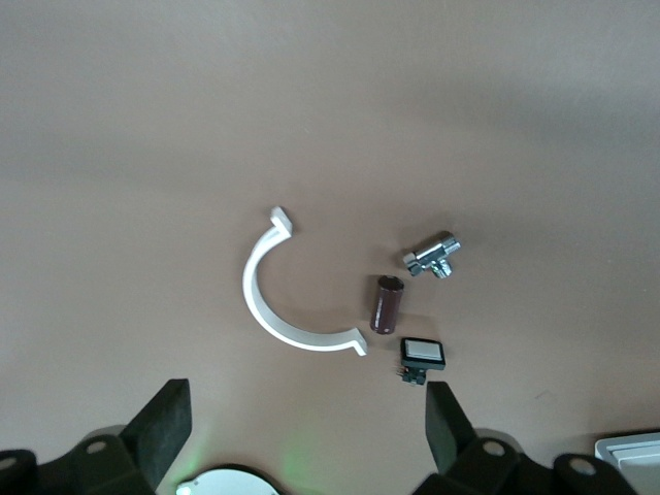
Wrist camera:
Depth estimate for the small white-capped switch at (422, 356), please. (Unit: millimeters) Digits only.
461
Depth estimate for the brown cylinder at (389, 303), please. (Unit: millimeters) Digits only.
434
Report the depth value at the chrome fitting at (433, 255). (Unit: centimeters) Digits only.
41.1
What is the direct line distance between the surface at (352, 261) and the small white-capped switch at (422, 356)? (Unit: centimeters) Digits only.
13.9
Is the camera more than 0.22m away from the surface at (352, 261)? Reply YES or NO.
YES.
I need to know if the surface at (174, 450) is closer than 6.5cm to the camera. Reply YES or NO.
NO.
